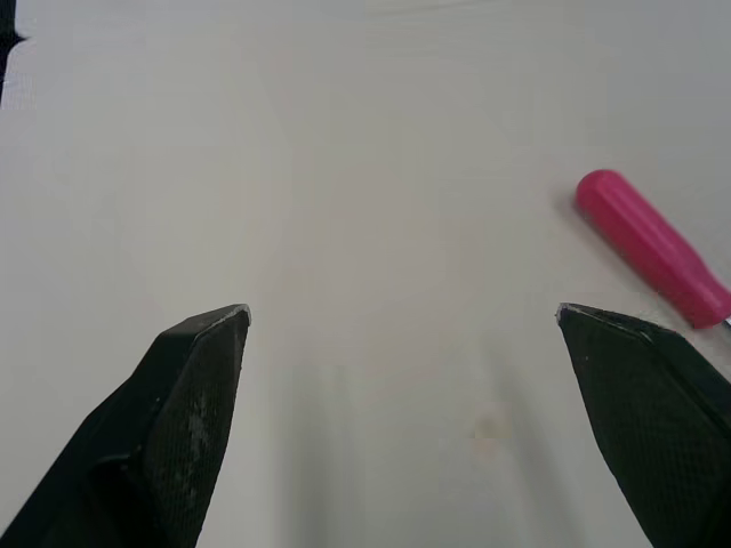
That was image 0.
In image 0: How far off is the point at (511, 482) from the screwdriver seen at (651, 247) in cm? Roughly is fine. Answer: ~12 cm
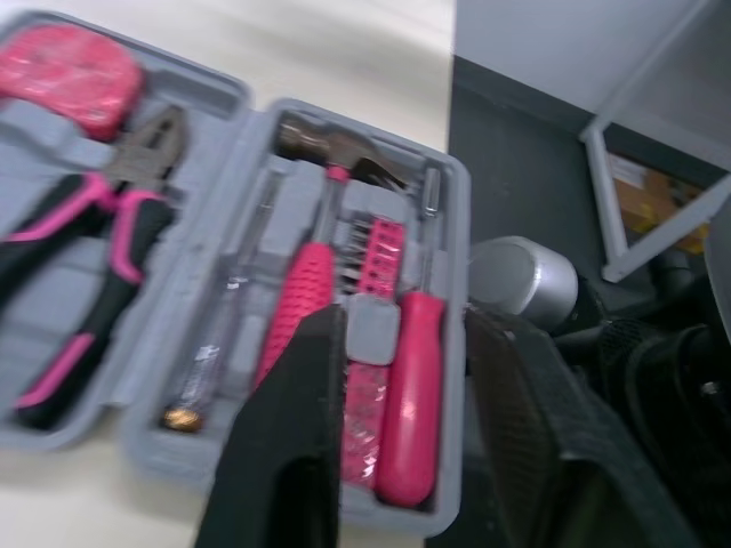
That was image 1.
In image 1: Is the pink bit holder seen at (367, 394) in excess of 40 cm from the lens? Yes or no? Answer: No.
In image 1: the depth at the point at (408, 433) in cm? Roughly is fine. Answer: Depth: 17 cm.
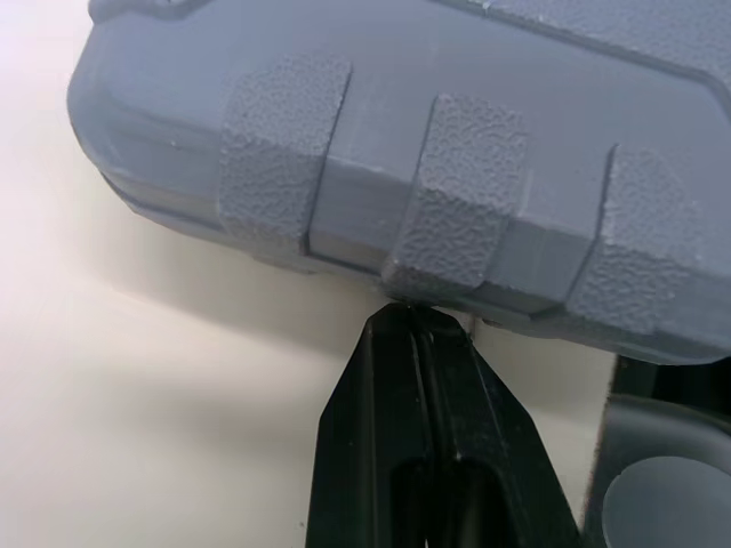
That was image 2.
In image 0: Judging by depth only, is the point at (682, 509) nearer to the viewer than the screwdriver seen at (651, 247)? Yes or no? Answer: Yes.
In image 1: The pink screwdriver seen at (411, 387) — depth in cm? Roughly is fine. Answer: It's roughly 18 cm from the lens.
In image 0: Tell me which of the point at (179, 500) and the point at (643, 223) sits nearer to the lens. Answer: The point at (179, 500) is nearer.
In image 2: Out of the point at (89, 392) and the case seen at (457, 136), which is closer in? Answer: The case seen at (457, 136) is closer.
